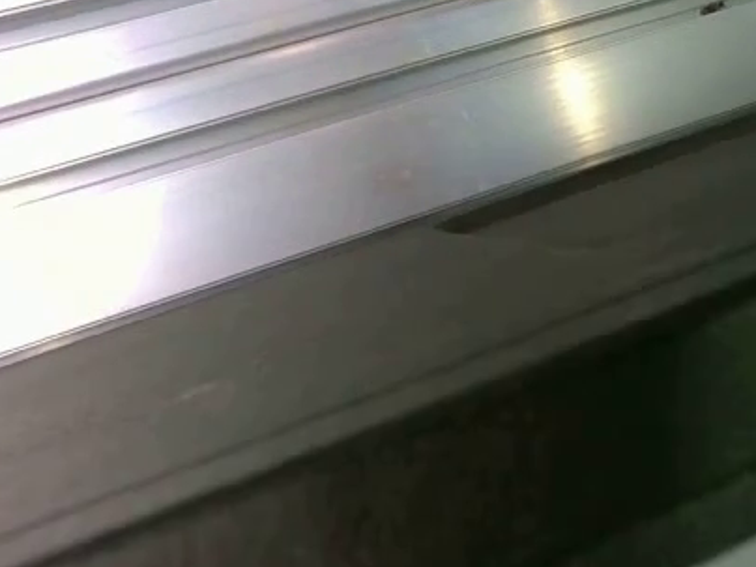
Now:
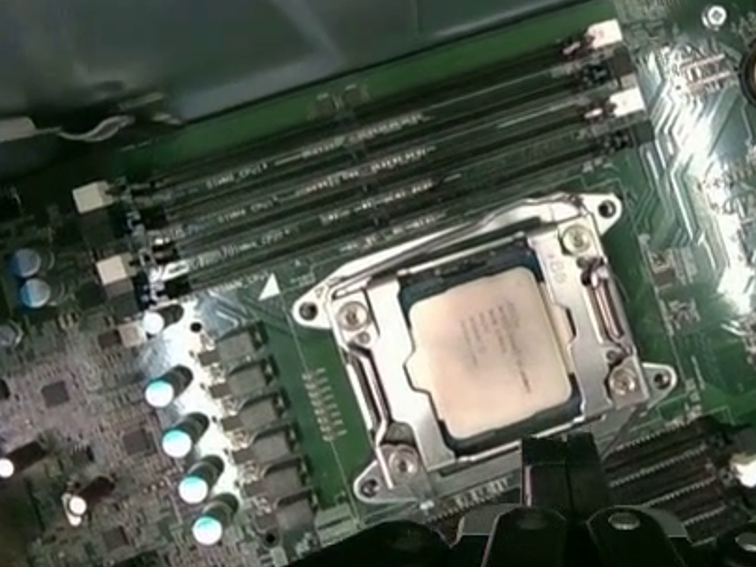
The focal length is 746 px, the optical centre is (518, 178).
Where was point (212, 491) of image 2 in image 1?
out of view
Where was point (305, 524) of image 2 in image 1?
out of view
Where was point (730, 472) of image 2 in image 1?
out of view
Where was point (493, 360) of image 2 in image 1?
out of view
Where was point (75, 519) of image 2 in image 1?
out of view
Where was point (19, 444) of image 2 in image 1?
out of view
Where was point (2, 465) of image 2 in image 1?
out of view
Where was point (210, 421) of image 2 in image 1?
out of view
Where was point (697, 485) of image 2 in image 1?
out of view
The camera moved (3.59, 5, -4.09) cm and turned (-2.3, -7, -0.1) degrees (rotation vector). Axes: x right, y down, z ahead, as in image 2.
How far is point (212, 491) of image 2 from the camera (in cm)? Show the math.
Match in image 1: out of view, so can't triangulate
Depth by eye: about 21.4 cm
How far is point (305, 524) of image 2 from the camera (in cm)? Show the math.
Match in image 1: out of view, so can't triangulate
Depth by eye: about 21.7 cm
